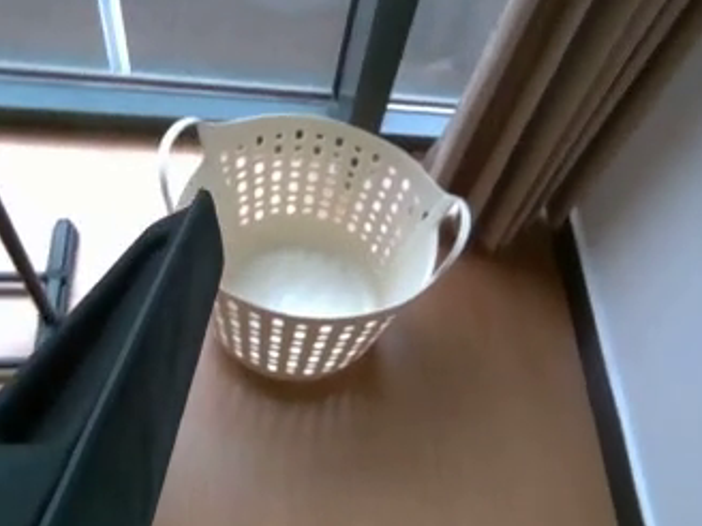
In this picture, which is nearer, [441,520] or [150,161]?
[441,520]

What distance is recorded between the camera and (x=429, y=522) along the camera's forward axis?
3.807 ft

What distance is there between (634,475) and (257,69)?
3.676ft

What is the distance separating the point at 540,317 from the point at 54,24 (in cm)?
115.1

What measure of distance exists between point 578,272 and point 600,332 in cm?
14.9

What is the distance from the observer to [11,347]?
120.6 cm

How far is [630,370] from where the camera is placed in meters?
1.205

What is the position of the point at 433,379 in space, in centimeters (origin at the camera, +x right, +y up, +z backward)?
(16.0, -22.2, -129.7)

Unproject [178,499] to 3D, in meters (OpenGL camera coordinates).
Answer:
(-0.268, -0.375, -1.118)

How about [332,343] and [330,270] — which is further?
[330,270]

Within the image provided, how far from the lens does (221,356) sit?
1257 mm

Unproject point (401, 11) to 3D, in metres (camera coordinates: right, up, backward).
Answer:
(0.086, 0.414, -1.124)

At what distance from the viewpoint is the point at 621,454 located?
1193mm

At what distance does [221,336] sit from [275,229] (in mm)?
246

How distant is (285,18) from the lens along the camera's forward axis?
4.606ft

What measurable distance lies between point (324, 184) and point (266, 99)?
1.147 ft

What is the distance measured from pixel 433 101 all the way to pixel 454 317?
54.6 centimetres

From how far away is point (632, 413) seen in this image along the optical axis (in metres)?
1.191

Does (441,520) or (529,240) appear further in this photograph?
(529,240)

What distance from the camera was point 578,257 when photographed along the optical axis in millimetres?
1389

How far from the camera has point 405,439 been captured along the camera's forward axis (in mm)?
1229
